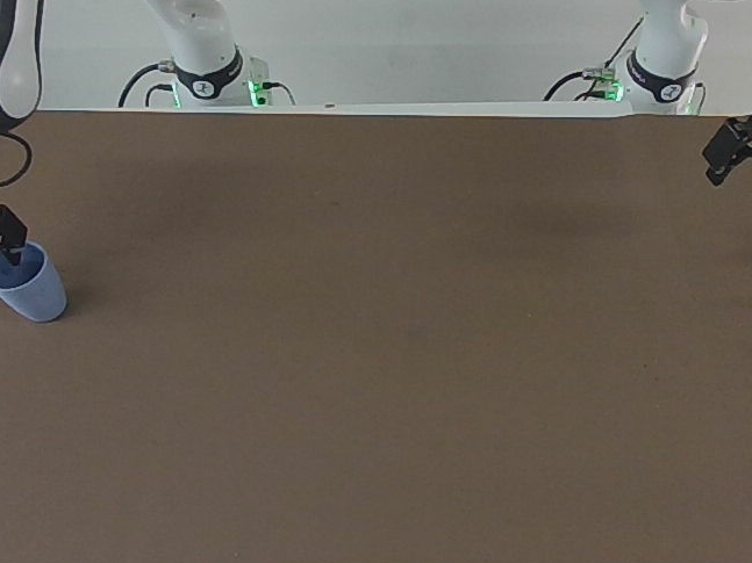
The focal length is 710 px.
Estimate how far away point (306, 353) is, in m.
0.97
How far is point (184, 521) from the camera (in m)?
0.84
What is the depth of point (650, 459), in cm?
89.8
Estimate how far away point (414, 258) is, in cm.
107.0
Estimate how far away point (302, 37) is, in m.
1.85
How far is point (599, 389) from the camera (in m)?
0.95
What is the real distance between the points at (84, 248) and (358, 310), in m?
0.43
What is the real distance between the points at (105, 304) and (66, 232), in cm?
15.4
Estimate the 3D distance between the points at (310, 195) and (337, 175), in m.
0.06
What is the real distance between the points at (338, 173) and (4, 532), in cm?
66.4
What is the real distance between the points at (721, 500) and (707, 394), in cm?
13.9
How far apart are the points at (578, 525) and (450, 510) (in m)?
0.15
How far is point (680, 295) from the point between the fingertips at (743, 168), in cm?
25.0
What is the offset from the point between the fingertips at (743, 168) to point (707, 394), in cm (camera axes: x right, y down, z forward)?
-0.2, 28.6, 10.3
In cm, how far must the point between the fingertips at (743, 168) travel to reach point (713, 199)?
31.0
